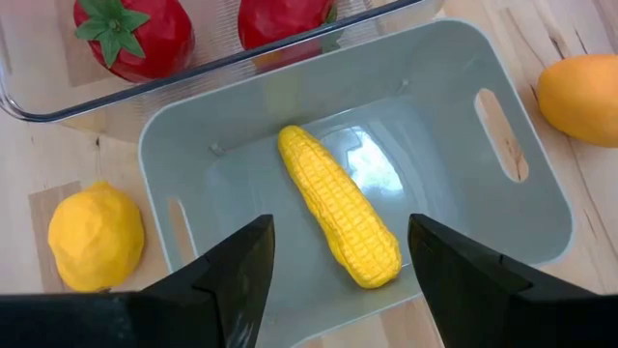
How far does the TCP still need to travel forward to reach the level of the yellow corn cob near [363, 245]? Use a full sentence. The fingertips would draw level with the yellow corn cob near [363, 245] after a forward move of 0.068m.
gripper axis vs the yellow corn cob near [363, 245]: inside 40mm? no
